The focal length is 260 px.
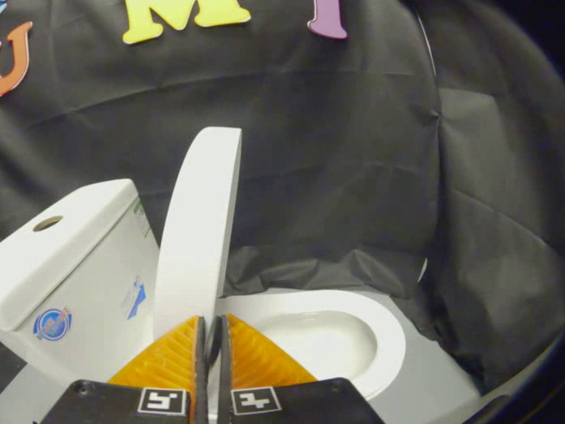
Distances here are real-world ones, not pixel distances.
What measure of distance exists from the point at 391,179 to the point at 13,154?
146.8cm

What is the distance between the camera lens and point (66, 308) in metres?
0.19

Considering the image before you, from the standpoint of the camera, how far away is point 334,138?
0.86m

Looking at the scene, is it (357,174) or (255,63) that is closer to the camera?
(255,63)

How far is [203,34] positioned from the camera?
578mm

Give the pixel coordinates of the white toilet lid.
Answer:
(201, 227)

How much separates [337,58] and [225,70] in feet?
1.23

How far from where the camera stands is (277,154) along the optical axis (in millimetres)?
861

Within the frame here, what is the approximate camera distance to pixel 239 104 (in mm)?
739

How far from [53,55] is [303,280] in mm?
1466

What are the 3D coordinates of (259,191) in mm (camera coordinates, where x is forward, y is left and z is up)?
(925, 79, 82)

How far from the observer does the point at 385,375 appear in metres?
0.35

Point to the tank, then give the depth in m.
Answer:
(53, 267), 0.180 m

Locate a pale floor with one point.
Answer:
[434,397]

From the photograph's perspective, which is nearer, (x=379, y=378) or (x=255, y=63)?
(x=379, y=378)

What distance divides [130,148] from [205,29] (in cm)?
51.6

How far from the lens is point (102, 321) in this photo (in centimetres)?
24.7

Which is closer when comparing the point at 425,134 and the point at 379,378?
the point at 379,378

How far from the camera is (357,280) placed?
1158 millimetres

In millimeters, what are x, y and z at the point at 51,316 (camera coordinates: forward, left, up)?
(161, 220, -125)
